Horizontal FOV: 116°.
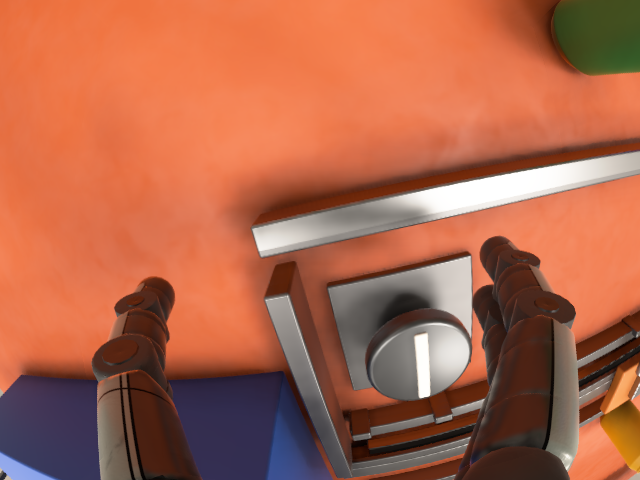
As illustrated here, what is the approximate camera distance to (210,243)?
7.89 inches

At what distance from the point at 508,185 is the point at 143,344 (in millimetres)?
187

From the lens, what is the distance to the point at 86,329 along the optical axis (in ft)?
0.758

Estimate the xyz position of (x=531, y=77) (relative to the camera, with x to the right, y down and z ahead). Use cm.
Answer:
(14.2, -10.9, 15.8)

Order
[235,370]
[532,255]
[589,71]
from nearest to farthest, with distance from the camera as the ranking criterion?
[532,255] → [589,71] → [235,370]

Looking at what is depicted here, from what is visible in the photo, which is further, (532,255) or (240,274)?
(240,274)

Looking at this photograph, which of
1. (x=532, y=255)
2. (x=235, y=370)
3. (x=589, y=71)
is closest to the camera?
(x=532, y=255)

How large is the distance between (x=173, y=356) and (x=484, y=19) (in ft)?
1.125

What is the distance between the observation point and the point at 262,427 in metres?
0.181

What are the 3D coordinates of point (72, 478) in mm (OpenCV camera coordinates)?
(-183, 177, 133)

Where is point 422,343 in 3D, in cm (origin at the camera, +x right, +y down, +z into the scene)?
(5.9, 5.9, 16.8)

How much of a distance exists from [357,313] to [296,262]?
0.175ft

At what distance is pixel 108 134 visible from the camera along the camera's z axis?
0.175m

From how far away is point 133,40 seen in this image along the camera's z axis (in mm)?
154

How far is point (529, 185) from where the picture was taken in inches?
6.13

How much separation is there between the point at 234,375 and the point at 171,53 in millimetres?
244

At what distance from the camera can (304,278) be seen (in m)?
0.208

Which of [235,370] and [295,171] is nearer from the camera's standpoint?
[295,171]

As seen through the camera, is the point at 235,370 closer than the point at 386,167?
No

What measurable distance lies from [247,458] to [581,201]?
298mm

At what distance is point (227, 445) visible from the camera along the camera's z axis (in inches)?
6.64

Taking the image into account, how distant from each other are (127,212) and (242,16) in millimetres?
151

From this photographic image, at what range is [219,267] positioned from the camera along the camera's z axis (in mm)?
206
